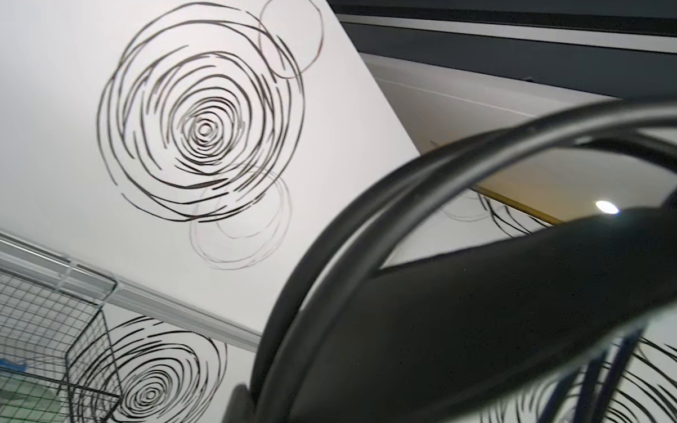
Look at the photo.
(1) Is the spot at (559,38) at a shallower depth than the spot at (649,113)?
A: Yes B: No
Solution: B: No
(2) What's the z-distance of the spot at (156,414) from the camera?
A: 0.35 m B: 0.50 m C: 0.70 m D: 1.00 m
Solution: C: 0.70 m
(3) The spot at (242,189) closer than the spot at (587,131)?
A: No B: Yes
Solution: A: No
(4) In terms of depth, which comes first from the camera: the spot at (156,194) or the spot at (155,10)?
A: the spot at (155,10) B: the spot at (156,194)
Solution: A: the spot at (155,10)
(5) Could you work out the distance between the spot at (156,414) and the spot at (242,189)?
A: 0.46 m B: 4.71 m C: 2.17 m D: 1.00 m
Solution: A: 0.46 m
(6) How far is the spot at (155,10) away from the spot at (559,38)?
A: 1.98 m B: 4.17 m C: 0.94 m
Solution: A: 1.98 m
